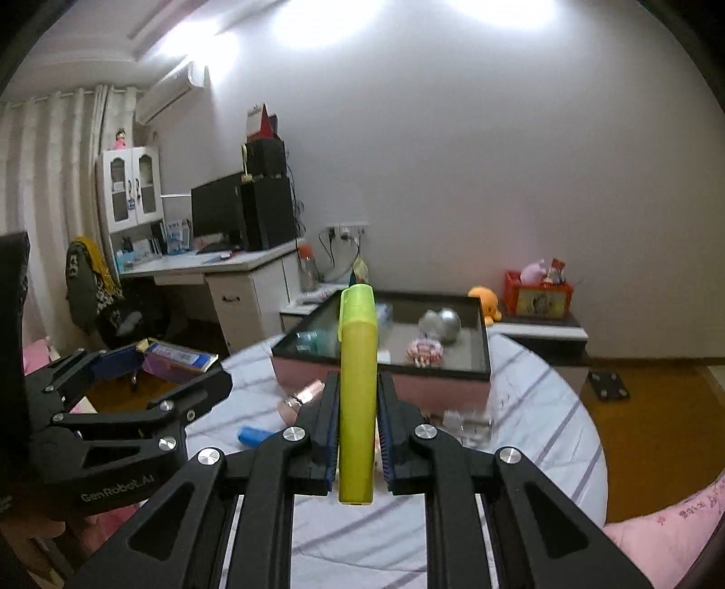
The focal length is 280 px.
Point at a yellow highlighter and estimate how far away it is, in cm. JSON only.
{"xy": [356, 328], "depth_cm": 11.5}
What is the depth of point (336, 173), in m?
1.363
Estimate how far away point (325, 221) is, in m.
1.496
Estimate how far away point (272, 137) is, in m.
1.200
